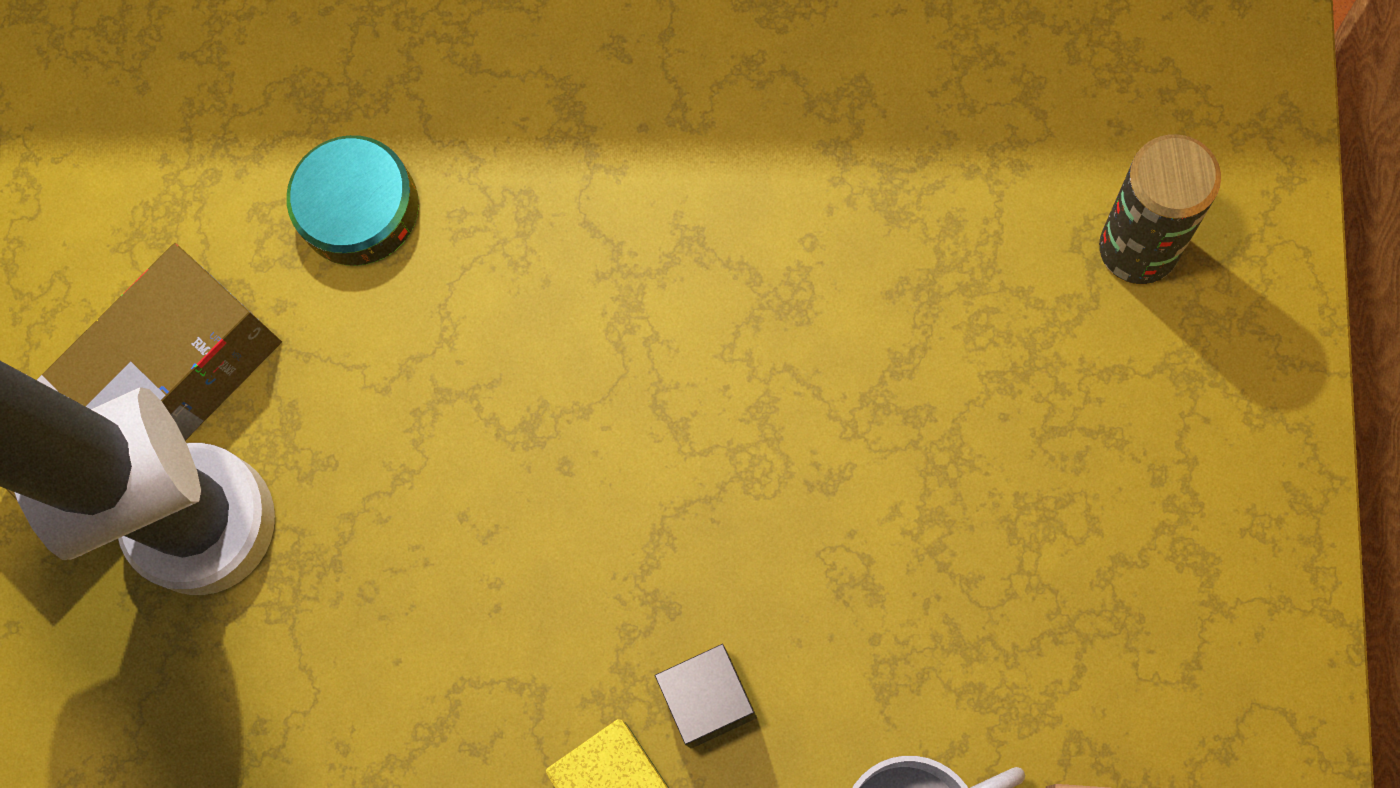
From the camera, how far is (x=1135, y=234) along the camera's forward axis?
106.6 centimetres

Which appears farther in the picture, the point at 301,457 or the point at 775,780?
the point at 301,457

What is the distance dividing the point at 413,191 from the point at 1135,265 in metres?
0.48

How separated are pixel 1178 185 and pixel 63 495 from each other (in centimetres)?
65.3

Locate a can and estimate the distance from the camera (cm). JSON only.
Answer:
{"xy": [352, 200], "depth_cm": 116.5}

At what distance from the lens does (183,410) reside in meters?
1.14

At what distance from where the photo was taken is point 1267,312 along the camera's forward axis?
3.720 feet

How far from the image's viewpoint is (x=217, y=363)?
3.698 ft

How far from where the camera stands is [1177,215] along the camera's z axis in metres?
1.02

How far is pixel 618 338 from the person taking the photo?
1.16 meters

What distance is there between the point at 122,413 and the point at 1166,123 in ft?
2.29

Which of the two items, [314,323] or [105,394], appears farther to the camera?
[314,323]

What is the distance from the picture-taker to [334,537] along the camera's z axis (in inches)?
45.01

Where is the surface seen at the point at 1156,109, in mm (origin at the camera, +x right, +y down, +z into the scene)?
(311, -194, 1175)

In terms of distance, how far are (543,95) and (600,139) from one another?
0.05 meters

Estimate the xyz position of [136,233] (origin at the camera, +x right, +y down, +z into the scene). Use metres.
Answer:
(-0.394, -0.112, 1.209)

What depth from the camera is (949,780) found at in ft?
3.36
